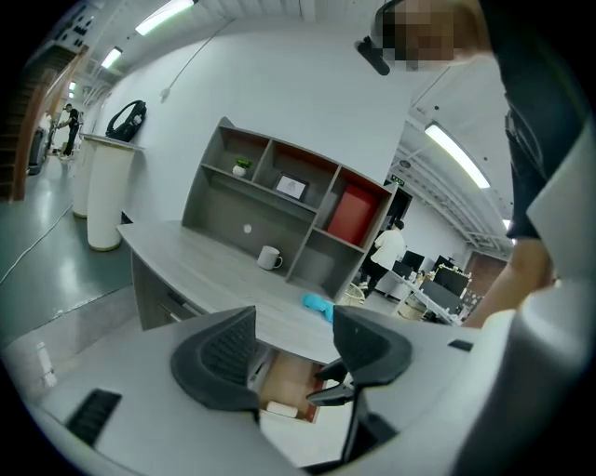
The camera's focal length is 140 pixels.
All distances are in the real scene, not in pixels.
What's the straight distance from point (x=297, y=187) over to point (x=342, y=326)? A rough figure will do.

660 millimetres

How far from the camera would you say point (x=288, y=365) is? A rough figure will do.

365 millimetres

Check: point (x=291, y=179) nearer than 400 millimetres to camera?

no

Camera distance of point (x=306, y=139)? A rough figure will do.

634 millimetres

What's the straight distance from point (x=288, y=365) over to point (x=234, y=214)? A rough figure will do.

737 millimetres

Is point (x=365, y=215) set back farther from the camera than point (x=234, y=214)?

no

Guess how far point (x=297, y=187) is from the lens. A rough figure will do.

664 millimetres

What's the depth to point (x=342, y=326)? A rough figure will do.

81 millimetres

